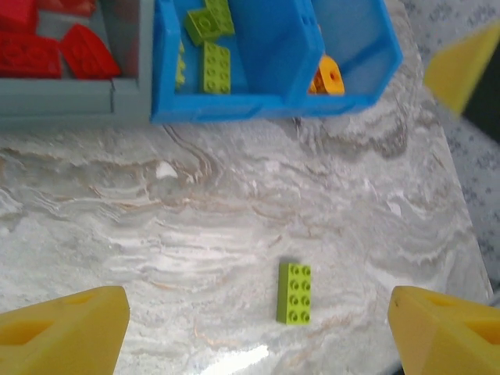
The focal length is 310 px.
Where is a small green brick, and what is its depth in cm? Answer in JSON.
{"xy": [201, 26], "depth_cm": 34.7}
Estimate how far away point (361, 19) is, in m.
0.415
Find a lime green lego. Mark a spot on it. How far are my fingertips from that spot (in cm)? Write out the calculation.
Where the fingertips would meet: pixel (258, 303), depth ≈ 9.3 cm
Lime green lego: pixel (294, 281), depth ≈ 33.3 cm
Ahead = object depth − fingertip depth = 33.3 − 9.3 = 24.0 cm
Right of the fingertips ≈ 4.3 cm
Down from the fingertips ≈ 6.7 cm
Total distance = √(ahead² + right² + down²) = √(24.0² + 4.3² + 6.7²) = 25.3 cm
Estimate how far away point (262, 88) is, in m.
0.367
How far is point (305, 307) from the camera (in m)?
0.336
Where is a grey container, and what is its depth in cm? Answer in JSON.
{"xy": [70, 101], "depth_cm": 23.2}
